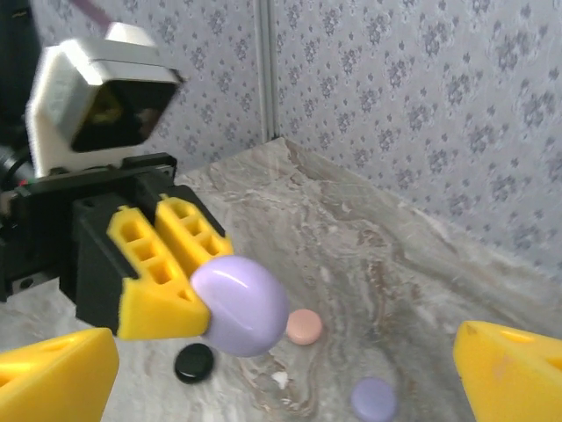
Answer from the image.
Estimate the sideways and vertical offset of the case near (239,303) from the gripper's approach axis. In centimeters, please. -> left: 1.9, then down: 2.6
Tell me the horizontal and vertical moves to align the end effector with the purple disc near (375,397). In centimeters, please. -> right: 10.2, then down: 27.3
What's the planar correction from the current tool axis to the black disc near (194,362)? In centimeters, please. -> left: 10.7, then down: 27.1
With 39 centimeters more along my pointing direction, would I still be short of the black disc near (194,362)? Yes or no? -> no
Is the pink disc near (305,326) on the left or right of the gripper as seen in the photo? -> right
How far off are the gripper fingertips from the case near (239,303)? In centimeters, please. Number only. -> 5.6
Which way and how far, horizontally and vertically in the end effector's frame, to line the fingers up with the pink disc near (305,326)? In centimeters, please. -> right: 3.0, then down: 25.6
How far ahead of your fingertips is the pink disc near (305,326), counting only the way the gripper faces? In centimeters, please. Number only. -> 27.2
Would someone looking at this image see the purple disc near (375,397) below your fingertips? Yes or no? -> yes
